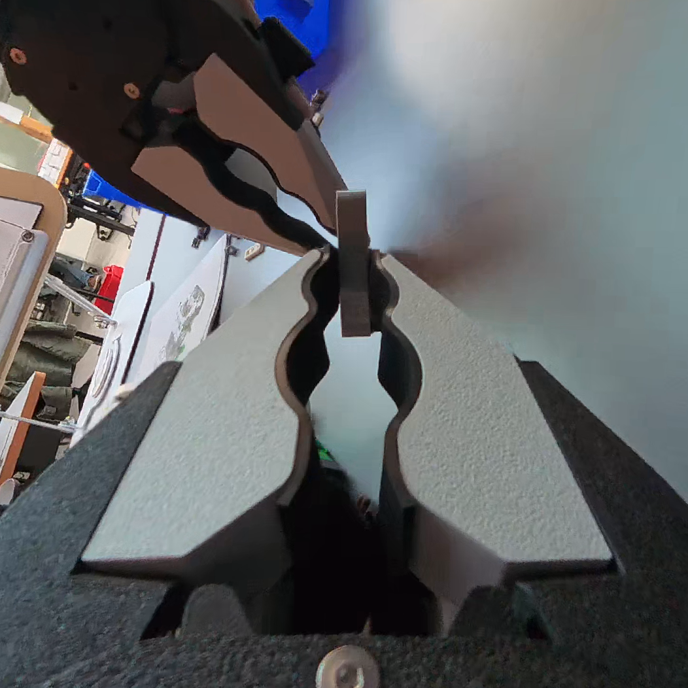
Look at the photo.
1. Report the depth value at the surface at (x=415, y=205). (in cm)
Looks like 23.6 centimetres.
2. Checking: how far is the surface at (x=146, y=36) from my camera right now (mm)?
It's about 182 millimetres away.
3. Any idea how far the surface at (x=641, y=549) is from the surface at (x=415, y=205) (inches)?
It's about 7.5 inches.
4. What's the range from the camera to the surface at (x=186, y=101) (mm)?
About 219 millimetres.
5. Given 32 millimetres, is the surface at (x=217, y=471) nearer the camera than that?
Nope
